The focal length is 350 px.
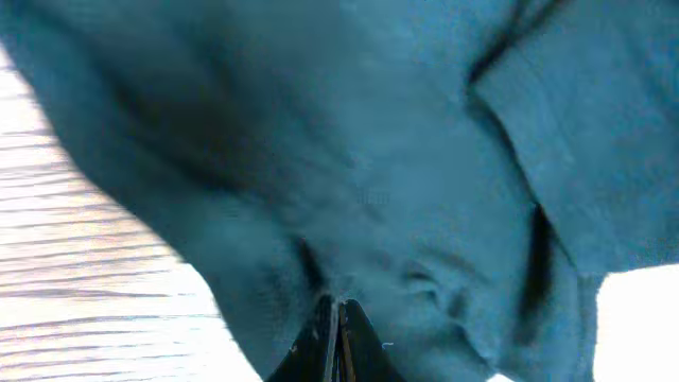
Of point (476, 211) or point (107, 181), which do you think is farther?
point (476, 211)

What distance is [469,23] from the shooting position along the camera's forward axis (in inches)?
5.42

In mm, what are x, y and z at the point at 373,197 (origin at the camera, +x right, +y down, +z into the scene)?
(14, 2, 143)

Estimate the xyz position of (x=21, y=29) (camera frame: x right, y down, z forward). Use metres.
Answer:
(-0.100, -0.051, 0.108)

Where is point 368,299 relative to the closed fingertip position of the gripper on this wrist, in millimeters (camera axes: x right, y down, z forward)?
(13, 13, 55)

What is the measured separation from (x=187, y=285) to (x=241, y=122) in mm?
67

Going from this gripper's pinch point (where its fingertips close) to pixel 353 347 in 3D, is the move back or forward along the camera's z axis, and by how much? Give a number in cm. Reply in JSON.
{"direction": "back", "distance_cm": 3.0}

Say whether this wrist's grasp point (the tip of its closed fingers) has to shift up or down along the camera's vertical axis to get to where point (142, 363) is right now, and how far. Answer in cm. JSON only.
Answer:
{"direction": "down", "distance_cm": 3.5}

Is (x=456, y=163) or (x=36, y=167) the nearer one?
(x=36, y=167)

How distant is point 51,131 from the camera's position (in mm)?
115

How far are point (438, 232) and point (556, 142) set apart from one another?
0.07 metres

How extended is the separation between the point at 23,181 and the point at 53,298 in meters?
0.04

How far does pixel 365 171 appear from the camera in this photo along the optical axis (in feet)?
0.46

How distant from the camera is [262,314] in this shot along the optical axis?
14.1cm

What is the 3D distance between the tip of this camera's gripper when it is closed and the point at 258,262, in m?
0.05

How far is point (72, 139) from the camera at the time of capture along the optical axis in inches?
4.61

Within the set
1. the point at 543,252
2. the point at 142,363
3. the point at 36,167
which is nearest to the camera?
the point at 36,167

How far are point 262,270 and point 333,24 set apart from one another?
98 mm

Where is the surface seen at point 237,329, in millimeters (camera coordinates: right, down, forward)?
(-43, 57, 142)

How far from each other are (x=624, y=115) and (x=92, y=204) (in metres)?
0.23

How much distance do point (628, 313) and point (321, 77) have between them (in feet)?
0.71

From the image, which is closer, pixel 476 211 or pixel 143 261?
pixel 143 261

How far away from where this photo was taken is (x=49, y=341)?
0.13 metres

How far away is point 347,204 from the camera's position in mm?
141

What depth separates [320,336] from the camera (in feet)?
0.23

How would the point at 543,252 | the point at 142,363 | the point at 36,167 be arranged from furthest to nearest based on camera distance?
the point at 543,252 > the point at 142,363 > the point at 36,167

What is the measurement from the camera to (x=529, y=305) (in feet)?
0.55
